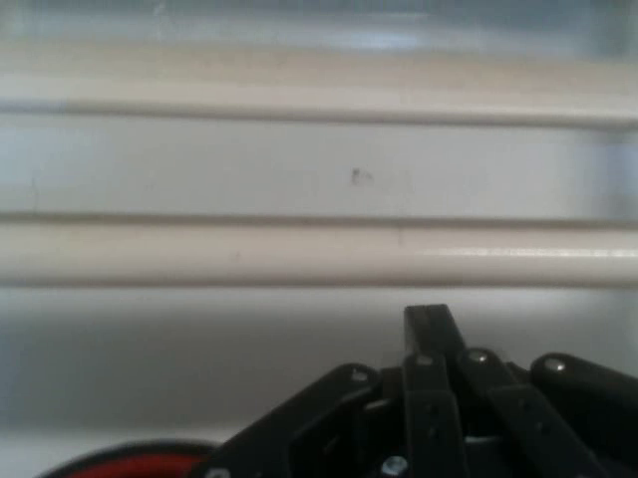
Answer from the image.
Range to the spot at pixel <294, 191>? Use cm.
The spot at pixel <294, 191> sits about 30.0 cm away.
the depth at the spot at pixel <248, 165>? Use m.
That's 0.303 m.
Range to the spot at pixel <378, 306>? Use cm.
It's about 28.3 cm away.
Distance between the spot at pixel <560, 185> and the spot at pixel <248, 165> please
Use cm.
16.3 cm or so.
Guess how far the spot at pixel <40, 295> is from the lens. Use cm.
About 26.9 cm from the camera.
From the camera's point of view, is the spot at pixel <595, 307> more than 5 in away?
yep
